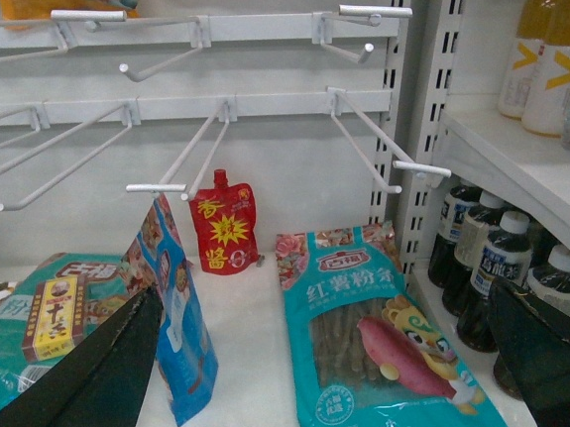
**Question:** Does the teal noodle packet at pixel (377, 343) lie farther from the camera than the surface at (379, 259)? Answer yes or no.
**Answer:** no

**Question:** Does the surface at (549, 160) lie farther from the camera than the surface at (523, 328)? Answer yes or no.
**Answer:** yes

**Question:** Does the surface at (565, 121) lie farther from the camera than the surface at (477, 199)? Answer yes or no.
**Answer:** no

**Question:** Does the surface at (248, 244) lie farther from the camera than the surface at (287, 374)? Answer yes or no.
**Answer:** yes

